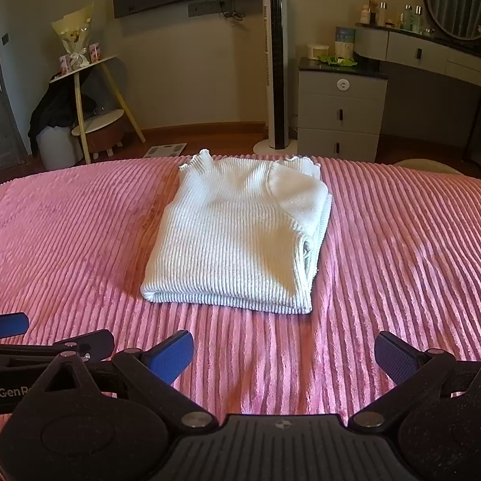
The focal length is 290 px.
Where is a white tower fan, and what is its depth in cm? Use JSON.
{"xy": [278, 144], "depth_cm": 154.4}
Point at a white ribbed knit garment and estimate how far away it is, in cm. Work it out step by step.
Pixel: (243, 229)
Opposite edges: (160, 223), (323, 238)
Apparent size = √((323 - 160)² + (238 - 223)²) = 164 px
True size ≈ 20.3 cm
Depth = focal length · true size / apparent size = 290 · 20.3 / 164 = 35.9 cm
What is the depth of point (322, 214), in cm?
37.5
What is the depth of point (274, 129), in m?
1.481
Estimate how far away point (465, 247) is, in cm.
36.4
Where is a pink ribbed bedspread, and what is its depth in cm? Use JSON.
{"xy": [454, 264], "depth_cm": 34.0}
